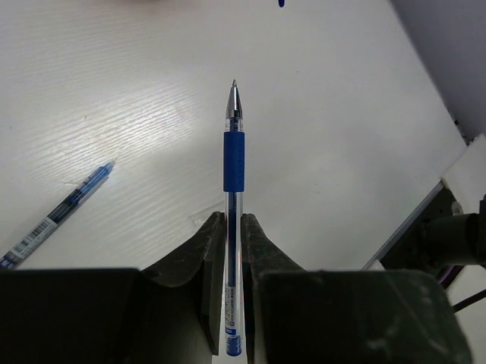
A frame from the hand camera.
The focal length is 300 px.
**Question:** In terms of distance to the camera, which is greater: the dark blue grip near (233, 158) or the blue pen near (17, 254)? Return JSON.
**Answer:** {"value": "blue pen"}

